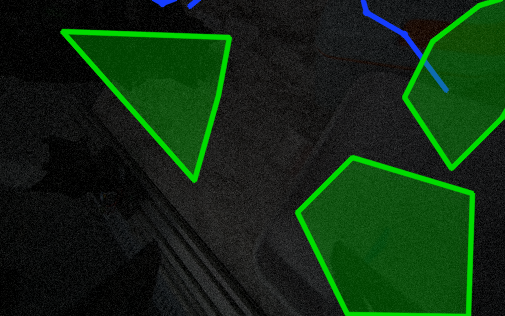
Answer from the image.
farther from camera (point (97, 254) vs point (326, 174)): point (97, 254)
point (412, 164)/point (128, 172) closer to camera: point (412, 164)
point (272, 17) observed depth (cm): 40.4
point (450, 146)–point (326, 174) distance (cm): 10.5
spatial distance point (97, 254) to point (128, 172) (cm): 18.4
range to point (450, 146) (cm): 15.7
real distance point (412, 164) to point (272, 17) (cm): 39.8
